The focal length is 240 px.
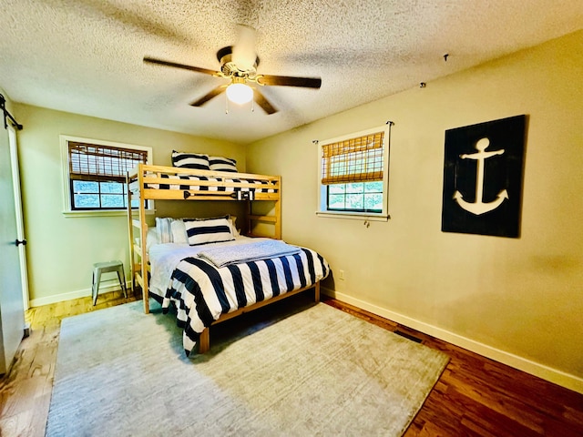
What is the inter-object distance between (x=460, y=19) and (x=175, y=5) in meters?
1.68

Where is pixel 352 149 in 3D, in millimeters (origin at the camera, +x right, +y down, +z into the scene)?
(729, -816, 2889)

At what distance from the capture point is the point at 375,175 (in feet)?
8.84

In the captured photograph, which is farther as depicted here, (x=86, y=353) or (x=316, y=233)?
(x=316, y=233)

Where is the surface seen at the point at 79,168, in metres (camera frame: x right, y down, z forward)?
(-2.73, -0.64, 3.14)

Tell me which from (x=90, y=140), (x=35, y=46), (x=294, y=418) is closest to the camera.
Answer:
(x=294, y=418)

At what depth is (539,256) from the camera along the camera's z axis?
1758 mm

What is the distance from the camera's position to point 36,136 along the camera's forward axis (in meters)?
2.84

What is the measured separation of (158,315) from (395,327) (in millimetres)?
2539

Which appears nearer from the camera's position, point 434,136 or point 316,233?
point 434,136

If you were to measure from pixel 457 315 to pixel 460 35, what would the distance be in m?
2.18

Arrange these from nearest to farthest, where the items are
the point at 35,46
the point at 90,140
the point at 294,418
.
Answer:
the point at 294,418 → the point at 35,46 → the point at 90,140

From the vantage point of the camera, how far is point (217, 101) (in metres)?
2.66

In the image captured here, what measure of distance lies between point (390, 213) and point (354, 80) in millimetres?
1350

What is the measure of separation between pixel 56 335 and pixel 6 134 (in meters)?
1.86

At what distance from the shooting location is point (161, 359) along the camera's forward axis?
1.94m

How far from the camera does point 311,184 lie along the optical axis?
340 cm

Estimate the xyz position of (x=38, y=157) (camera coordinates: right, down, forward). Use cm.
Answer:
(-297, -71, 286)

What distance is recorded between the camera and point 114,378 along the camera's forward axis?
68.1 inches

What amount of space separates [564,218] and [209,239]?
3471 mm

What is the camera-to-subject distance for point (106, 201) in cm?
338

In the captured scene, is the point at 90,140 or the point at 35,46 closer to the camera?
the point at 35,46

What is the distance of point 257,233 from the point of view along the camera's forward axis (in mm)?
4449
